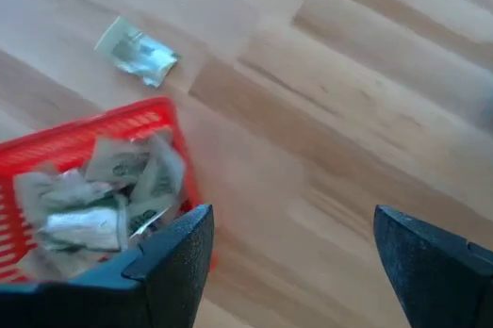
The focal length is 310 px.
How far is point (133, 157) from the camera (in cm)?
21.5
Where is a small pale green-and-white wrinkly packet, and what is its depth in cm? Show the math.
Pixel: (141, 56)
Edge pixels: (105, 32), (167, 73)
Apparent size = sqrt((167 - 105)^2 + (73 - 32)^2) = 74 px
Actual size: about 6.5 cm
Depth = focal length * actual size / apparent size = 310 * 6.5 / 74 = 27.2 cm
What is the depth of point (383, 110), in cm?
24.3
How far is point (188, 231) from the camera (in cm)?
8.3
